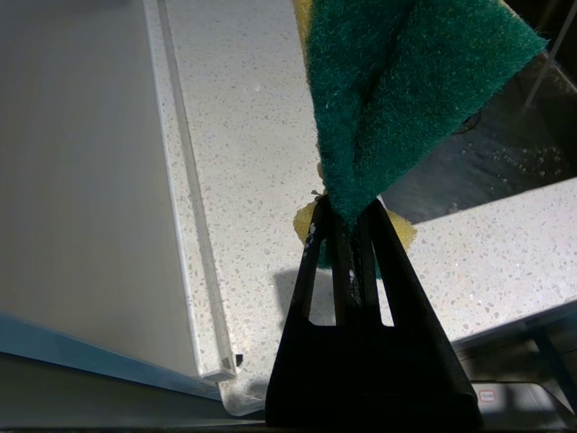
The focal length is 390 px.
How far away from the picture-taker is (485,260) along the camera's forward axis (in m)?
0.305

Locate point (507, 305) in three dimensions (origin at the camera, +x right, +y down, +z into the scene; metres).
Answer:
(0.167, 0.068, 0.286)

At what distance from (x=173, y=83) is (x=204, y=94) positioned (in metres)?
0.044

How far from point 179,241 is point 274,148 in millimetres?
144

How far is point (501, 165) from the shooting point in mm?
362

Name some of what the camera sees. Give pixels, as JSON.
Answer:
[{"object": "green-and-yellow sponge", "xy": [402, 91]}]

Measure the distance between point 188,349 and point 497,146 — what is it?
1.099 ft

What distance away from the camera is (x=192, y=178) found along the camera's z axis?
34.0 centimetres

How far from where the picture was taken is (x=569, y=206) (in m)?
0.320

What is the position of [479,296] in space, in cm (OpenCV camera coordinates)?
(14.7, 6.2, 29.2)

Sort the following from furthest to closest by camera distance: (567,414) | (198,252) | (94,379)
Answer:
1. (567,414)
2. (198,252)
3. (94,379)

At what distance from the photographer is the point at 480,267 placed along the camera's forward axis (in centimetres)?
30.2

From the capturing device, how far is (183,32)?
48.9cm

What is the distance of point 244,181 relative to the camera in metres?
0.367

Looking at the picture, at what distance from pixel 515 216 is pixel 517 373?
2.703 feet

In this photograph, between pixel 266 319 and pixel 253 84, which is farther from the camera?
pixel 253 84

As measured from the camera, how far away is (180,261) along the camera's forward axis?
278mm

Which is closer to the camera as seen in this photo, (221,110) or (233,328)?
(233,328)
